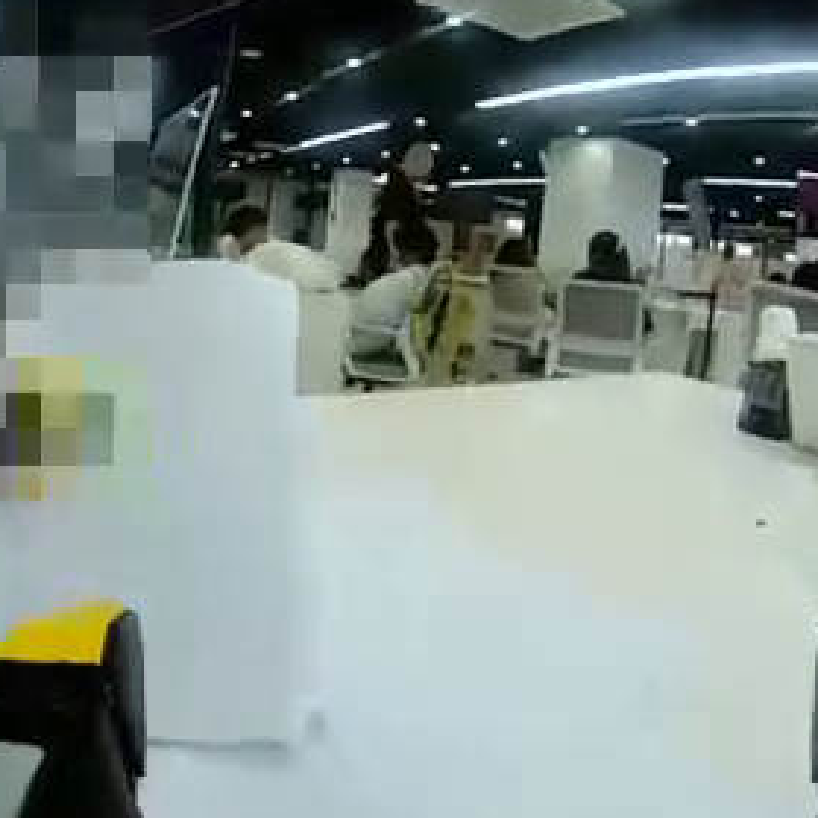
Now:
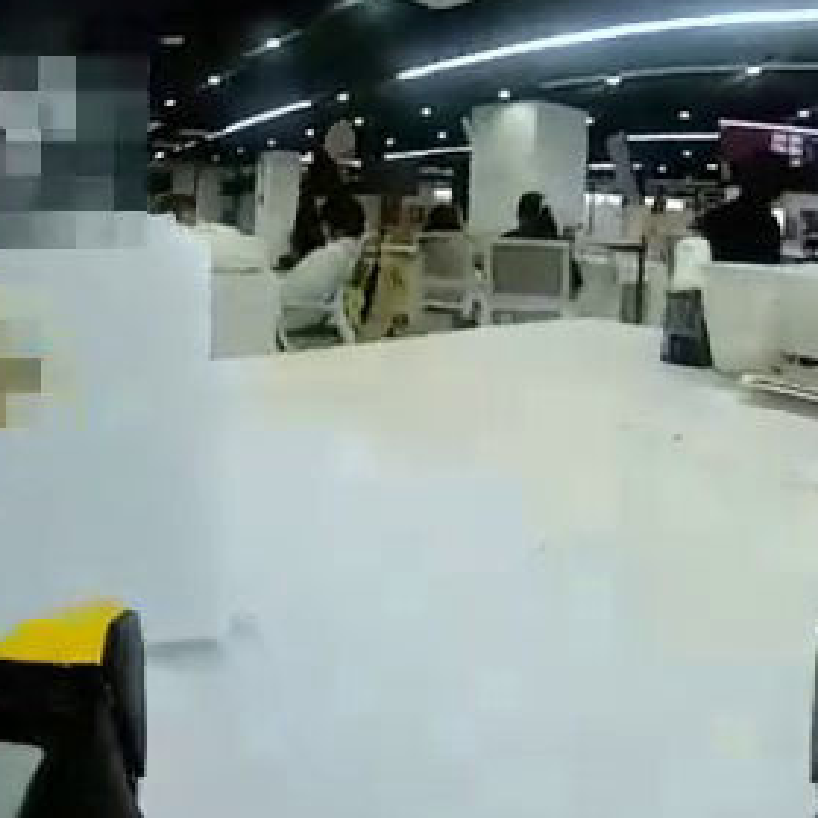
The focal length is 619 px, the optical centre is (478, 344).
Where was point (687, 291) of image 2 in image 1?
[771, 361]
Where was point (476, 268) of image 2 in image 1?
[547, 306]
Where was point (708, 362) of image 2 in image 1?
[785, 434]
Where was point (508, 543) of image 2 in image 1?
[591, 640]
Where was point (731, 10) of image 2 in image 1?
[810, 57]
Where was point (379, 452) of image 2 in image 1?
[456, 522]
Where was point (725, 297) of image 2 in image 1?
[809, 371]
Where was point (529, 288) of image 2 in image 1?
[600, 331]
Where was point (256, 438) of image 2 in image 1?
[328, 494]
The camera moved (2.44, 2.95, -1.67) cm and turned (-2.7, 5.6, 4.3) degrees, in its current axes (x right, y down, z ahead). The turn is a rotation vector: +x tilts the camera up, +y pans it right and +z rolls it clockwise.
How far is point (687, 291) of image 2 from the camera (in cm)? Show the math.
Same point in image 1: (771, 361)
Lens distortion: too large to triangulate
Depth: about 80.2 cm
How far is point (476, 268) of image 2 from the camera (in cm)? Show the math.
Same point in image 1: (547, 306)
Lens distortion: small
With the camera's turn undone = (547, 306) rotated by (2.7, -5.6, -4.3) degrees = (482, 274)
Parallax in x = 482 - 476 = 6 px, too small to triangulate
Depth: about 363.2 cm
